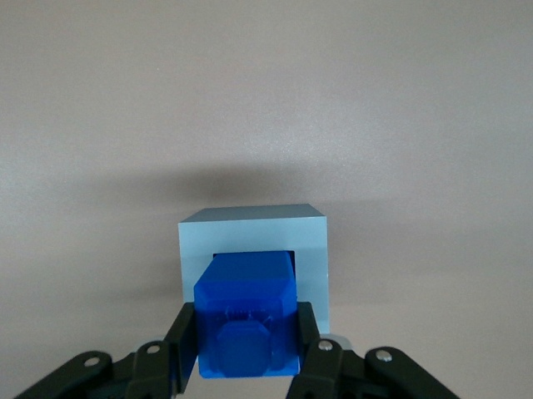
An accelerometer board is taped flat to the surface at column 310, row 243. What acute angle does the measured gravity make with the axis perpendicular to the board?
2°

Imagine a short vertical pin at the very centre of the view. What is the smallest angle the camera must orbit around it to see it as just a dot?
4°

